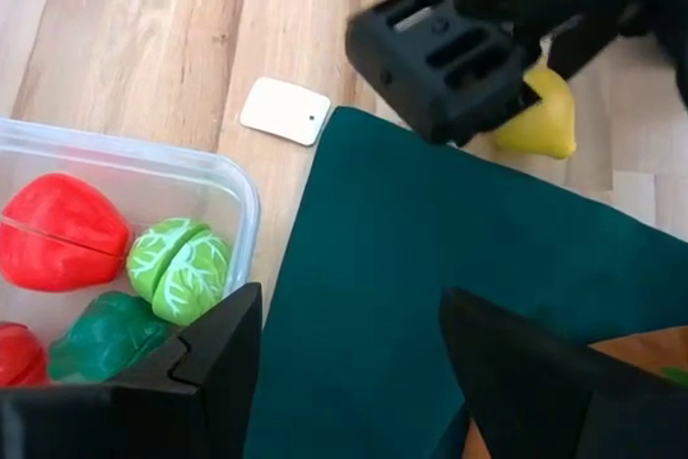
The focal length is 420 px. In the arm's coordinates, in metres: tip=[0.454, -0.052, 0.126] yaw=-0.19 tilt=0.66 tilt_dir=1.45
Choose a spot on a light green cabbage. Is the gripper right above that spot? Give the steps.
Light green cabbage: at (180, 267)
Where the gripper would land: (339, 333)
Offset right in the picture: about -0.073 m
Offset up in the picture: about 0.027 m
Picture right, in the arm's axes = (cos(yaw), sin(yaw)) = (cos(-0.19), sin(-0.19)) = (0.982, -0.189)
Picture up, in the arm's axes = (-sin(yaw), cos(yaw)) = (0.189, 0.982)
Move = offset right * picture right + offset up * picture up = -0.073 * (0.982, -0.189) + 0.027 * (0.189, 0.982) = (-0.067, 0.040) m
Target = tip + move = (0.454, -0.052) + (-0.067, 0.040) = (0.387, -0.012) m
Distance to move = sqrt((-0.067)^2 + 0.040^2) = 0.078 m
Lined up (within 0.02 m)? 0.078 >= 0.02, so no
